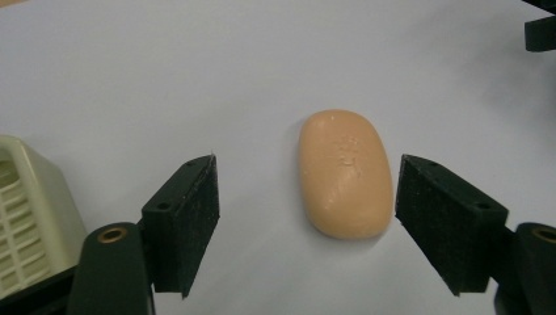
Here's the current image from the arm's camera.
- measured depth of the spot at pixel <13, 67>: 23cm.
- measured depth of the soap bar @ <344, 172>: 17cm.
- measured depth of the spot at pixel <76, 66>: 24cm.
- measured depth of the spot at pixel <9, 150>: 15cm.
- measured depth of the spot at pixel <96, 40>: 25cm.
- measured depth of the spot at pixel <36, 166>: 15cm.
